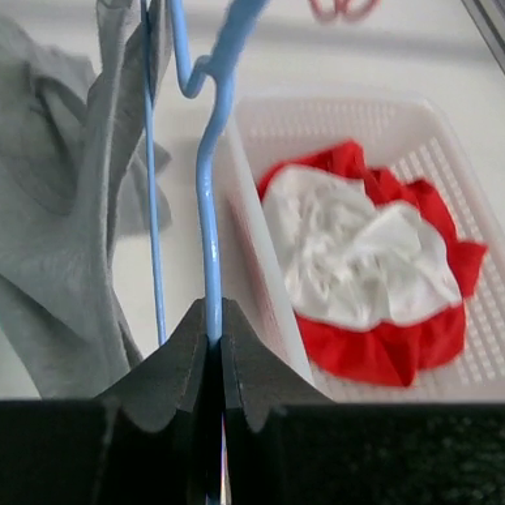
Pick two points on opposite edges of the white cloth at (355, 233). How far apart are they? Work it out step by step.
Real span ≈ 13.4 cm
Endpoints: (339, 177), (382, 320)
Span in the image = √((382 − 339)² + (320 − 177)²) = 149 px
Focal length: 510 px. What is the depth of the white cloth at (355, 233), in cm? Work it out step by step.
Depth = focal length × real span ÷ span in the image = 510 × 13.4 ÷ 149 = 45.9 cm
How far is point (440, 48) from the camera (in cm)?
79.1
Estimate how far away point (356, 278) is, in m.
0.434
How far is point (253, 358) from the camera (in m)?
0.096
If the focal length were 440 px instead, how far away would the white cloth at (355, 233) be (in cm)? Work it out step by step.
Depth = focal length × real span ÷ span in the image = 440 × 13.4 ÷ 149 = 39.6 cm
